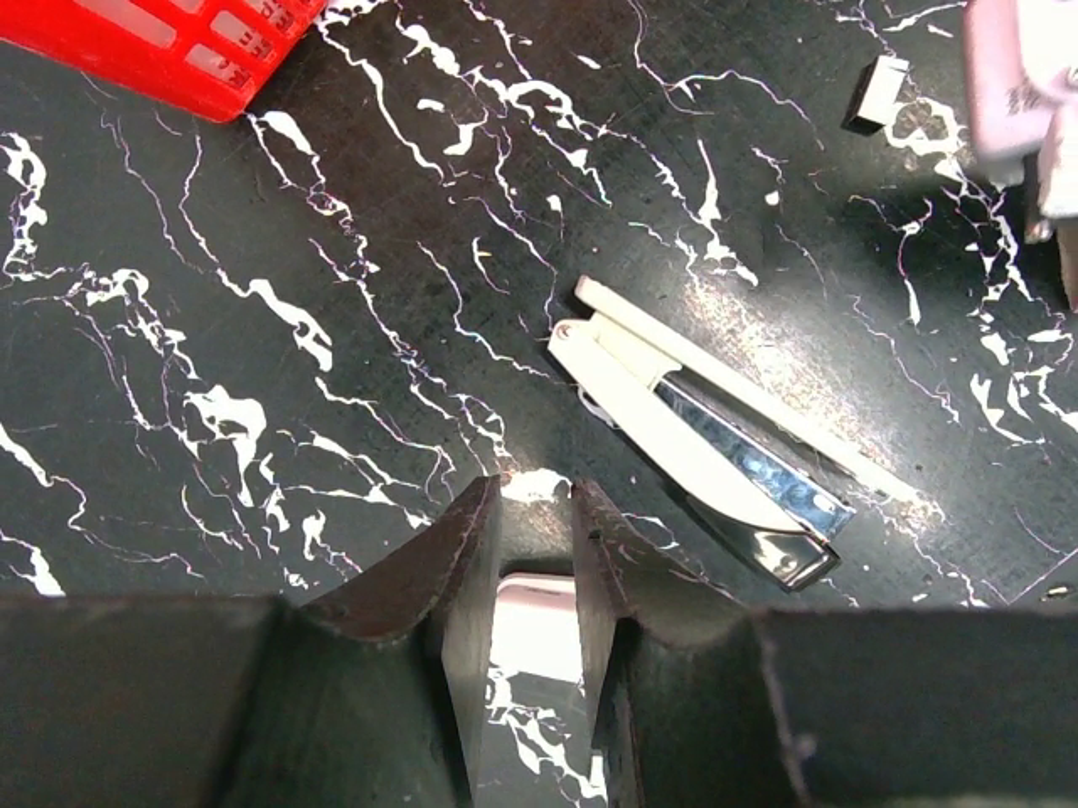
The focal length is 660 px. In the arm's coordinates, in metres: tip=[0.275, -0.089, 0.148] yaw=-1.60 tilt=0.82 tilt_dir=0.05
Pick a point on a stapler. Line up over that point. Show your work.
Stapler: at (634, 366)
Spot straight below the gripper: (563, 440)
Gap right in the image: about 0.029 m
Gap up in the image: about 0.032 m
Image right, in the arm's axes = (cos(yaw), sin(yaw)) = (cos(-1.60), sin(-1.60)) = (-0.029, -1.000)
Image up, in the arm's axes = (-sin(yaw), cos(yaw)) = (1.000, -0.029)
Move = gap right * image right + gap up * image up = 0.029 * (-0.029, -1.000) + 0.032 * (1.000, -0.029) = (0.031, -0.030) m
New position = tip + move = (0.275, -0.089) + (0.031, -0.030) = (0.306, -0.119) m
Distance to move = sqrt(0.031^2 + (-0.030)^2) = 0.043 m
Lined up before moving (within 0.02 m)? 0.043 >= 0.02, so no
